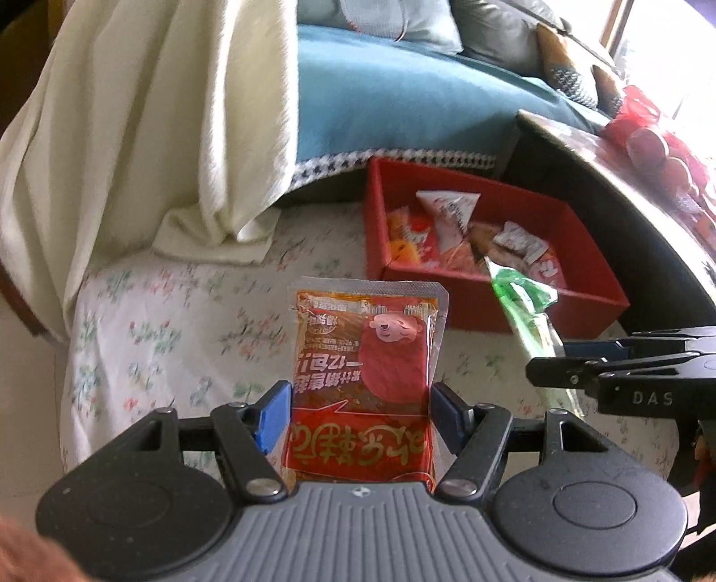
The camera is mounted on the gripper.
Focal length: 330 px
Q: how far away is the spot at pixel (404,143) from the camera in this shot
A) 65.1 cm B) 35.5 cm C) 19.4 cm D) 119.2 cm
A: B)
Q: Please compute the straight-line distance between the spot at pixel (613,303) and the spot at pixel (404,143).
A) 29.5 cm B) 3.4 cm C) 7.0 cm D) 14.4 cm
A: A)
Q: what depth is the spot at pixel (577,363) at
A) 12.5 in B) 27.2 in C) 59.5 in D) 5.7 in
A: D)
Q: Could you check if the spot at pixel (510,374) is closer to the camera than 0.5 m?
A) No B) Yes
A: B)
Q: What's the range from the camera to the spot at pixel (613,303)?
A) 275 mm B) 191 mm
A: A)
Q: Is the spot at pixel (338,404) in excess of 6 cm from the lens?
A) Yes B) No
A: A)
